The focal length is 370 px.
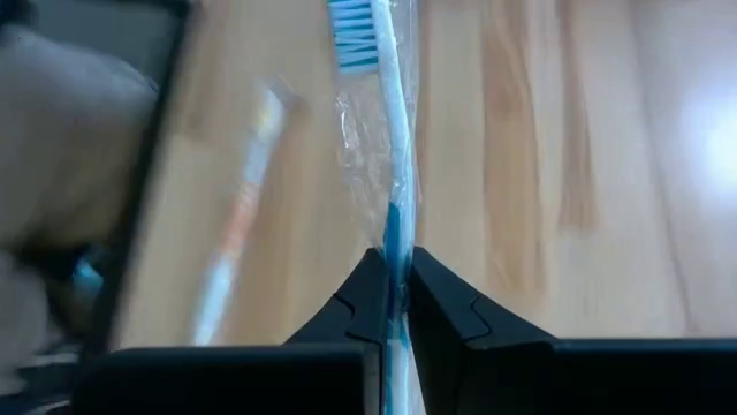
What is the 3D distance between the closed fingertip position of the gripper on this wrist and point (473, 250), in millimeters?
152

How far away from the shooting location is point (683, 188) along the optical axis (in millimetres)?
276

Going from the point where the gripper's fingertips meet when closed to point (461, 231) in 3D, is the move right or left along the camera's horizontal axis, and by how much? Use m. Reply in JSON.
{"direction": "right", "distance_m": 0.053}

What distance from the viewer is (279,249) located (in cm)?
23.5

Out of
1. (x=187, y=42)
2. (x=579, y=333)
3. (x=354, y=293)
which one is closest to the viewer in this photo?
(x=354, y=293)

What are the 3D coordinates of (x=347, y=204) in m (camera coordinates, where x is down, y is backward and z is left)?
(0.001, -0.248, 0.013)

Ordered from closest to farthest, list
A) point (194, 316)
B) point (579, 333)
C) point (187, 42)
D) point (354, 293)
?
point (354, 293) < point (194, 316) < point (579, 333) < point (187, 42)

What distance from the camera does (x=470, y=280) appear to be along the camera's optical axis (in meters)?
0.242

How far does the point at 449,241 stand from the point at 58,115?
0.273 m

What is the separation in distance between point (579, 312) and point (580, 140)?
127 millimetres

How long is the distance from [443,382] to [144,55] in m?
0.295

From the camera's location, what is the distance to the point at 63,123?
0.801 feet

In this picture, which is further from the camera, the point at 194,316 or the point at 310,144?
the point at 310,144

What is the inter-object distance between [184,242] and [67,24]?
18.7cm

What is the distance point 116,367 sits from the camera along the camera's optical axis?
3.5cm

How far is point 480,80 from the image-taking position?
0.285 meters

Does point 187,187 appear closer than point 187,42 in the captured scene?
Yes

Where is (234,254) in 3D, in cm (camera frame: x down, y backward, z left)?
(3.1, -23.0, 8.2)

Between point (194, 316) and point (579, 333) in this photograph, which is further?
point (579, 333)

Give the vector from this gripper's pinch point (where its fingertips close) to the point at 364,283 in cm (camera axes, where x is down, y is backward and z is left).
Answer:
(-0.1, 2.8, 1.1)

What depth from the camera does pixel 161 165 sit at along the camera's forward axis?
0.243 meters

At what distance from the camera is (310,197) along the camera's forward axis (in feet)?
0.808

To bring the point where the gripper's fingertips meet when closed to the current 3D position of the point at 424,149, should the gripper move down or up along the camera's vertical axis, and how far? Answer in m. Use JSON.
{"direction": "up", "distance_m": 0.057}

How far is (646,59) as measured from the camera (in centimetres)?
30.6

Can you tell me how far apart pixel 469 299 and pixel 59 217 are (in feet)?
0.854

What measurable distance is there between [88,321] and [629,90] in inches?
16.21

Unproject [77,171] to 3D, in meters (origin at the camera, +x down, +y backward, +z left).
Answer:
(-0.021, -0.236, 0.185)
